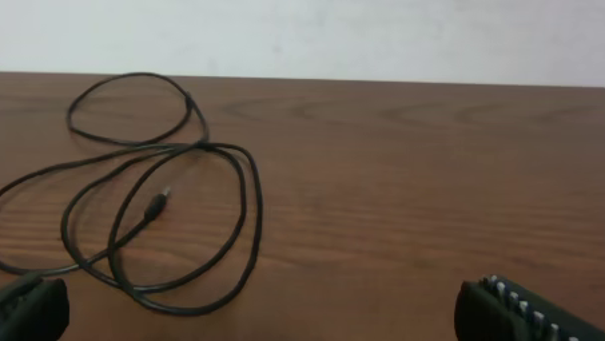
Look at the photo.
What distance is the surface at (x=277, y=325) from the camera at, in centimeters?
28.4 centimeters.

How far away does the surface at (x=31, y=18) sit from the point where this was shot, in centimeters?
53.6 centimeters.

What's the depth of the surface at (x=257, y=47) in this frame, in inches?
23.1 inches.

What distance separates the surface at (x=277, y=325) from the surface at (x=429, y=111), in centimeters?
37.2 centimeters.

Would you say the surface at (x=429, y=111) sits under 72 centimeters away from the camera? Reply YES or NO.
YES.

